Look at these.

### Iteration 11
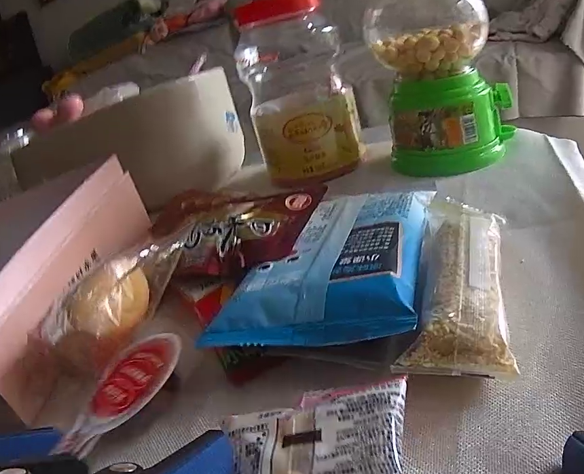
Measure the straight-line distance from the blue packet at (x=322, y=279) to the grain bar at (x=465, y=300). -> Approx. 61 mm
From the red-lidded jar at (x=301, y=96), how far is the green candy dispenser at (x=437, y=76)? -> Approx. 99 mm
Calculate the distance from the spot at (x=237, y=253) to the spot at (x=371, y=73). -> Approx. 1273 mm
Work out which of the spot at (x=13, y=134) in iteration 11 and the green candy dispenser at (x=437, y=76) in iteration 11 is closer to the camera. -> The green candy dispenser at (x=437, y=76) in iteration 11

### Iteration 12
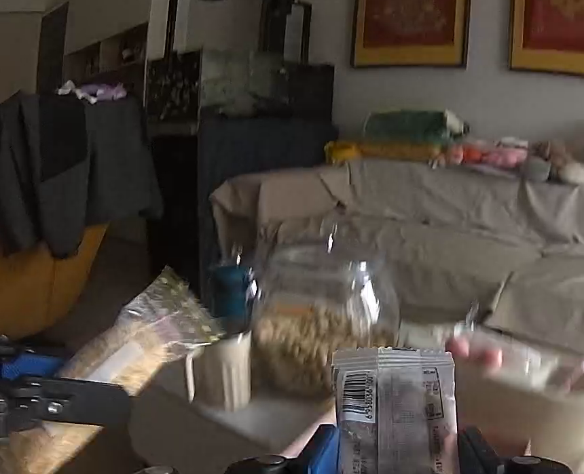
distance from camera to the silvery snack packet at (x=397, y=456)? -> Approx. 117 mm
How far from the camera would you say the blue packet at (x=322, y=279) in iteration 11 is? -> Approx. 211 mm
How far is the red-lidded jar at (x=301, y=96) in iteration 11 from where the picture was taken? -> Approx. 367 mm
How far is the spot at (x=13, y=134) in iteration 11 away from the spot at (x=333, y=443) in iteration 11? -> Approx. 810 mm
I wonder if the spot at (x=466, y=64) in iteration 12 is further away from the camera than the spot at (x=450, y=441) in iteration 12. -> Yes
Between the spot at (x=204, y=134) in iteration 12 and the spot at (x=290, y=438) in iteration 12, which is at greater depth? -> The spot at (x=204, y=134) in iteration 12
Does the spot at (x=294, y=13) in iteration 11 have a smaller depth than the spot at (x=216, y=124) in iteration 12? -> Yes
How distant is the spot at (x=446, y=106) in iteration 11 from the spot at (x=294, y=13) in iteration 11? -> Approx. 130 mm
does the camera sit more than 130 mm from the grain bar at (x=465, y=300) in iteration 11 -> Yes
